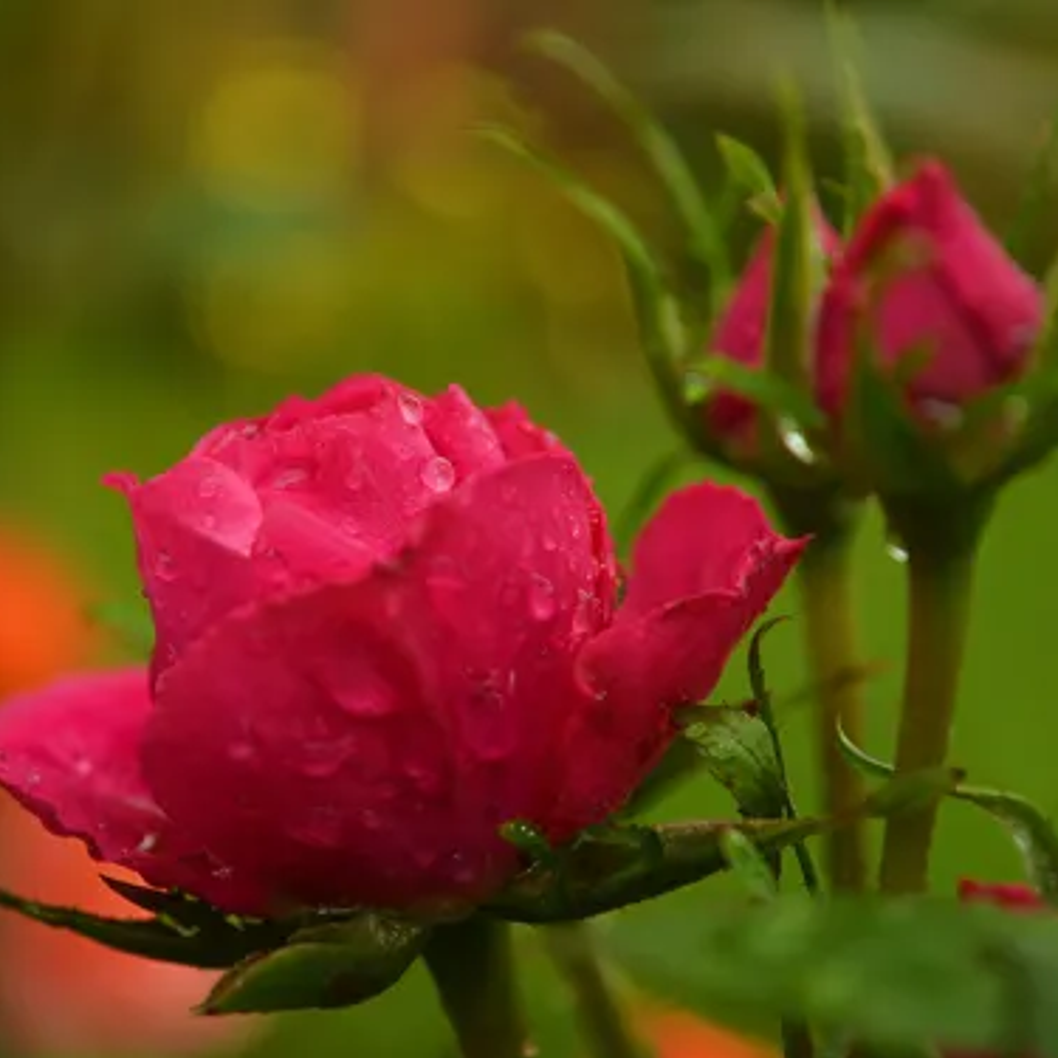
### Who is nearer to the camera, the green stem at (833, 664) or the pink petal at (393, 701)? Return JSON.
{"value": "pink petal"}

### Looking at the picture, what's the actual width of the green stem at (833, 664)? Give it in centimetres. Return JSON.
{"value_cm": 0.4}

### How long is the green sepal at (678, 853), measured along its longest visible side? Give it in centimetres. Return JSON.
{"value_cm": 3.3}

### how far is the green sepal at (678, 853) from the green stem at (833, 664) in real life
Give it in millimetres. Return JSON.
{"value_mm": 48}

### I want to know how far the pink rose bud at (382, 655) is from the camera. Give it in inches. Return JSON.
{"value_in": 8.5}

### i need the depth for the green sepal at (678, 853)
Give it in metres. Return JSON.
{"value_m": 0.222}

